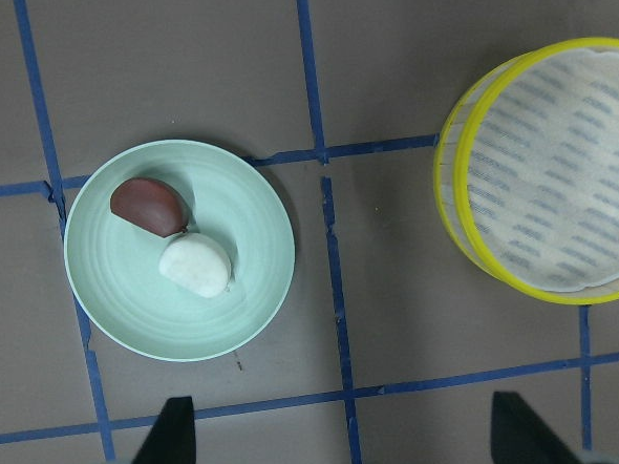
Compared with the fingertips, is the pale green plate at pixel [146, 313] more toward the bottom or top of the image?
Top.
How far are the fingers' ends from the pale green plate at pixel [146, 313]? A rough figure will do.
13 inches.
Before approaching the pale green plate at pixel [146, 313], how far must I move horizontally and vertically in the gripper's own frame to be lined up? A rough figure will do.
6 inches left and 2 inches down.
